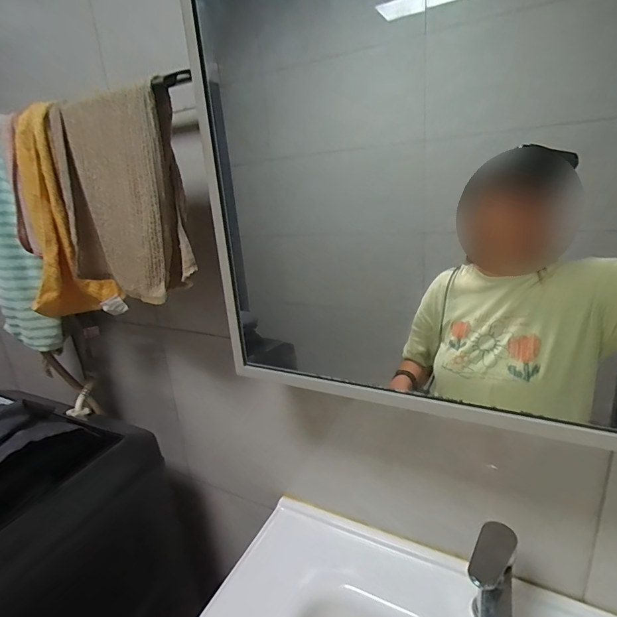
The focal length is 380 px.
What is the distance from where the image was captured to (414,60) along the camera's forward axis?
121.6 centimetres

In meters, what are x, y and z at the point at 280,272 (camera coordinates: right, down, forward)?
(-0.130, -0.167, 1.771)

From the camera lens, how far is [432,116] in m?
1.329

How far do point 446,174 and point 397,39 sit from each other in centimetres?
49.0

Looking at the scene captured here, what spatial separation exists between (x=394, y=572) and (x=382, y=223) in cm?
130.5

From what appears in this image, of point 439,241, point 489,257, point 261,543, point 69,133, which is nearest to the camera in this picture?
point 69,133

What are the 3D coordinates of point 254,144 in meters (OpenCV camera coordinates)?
(-0.186, -0.565, 1.321)

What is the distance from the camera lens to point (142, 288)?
1.787 feet

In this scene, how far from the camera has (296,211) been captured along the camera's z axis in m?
1.609

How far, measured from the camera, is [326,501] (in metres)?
0.834

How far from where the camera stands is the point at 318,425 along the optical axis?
845 millimetres

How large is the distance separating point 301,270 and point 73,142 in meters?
1.372

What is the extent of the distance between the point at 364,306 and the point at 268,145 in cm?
84.2

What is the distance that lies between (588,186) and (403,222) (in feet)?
2.067

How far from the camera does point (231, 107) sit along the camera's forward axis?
1160 mm

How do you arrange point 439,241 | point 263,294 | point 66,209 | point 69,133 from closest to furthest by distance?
point 69,133 < point 66,209 < point 439,241 < point 263,294

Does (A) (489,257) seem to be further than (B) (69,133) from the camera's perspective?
Yes

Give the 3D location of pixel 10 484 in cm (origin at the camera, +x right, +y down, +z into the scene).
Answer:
(-35.1, 20.7, 45.2)

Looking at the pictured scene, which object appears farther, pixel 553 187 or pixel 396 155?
pixel 396 155

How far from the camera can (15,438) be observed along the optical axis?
18.67 inches

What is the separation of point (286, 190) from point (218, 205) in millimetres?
1115

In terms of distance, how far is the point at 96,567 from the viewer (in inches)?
24.57
